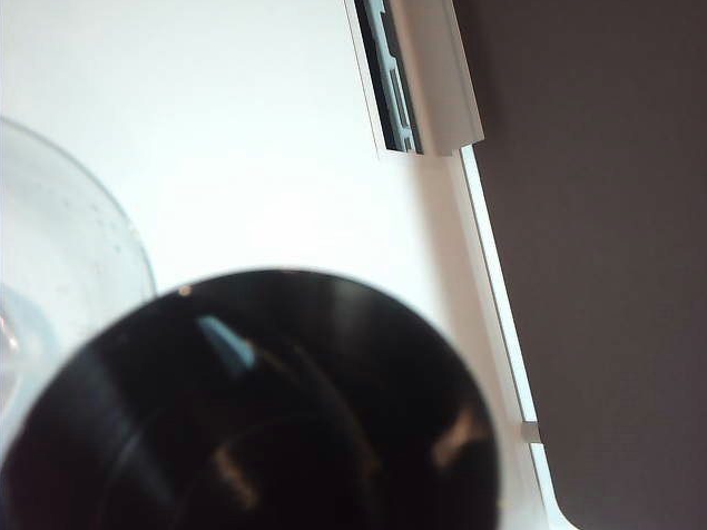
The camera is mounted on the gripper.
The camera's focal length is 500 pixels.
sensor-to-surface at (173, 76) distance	34 centimetres.
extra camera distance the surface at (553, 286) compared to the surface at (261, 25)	10 centimetres.
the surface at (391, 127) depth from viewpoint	50 centimetres.
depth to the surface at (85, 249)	28 centimetres.
